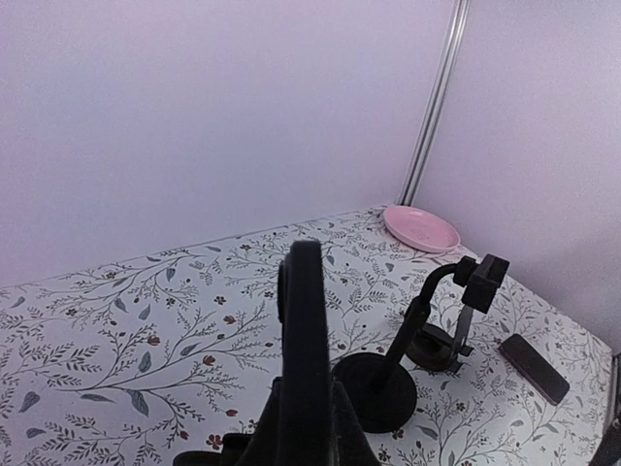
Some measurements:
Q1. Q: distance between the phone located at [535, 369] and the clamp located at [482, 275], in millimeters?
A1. 345

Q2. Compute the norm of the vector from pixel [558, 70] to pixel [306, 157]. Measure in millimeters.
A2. 610

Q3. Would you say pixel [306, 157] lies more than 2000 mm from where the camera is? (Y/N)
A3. N

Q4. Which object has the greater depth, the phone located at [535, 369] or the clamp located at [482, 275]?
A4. phone

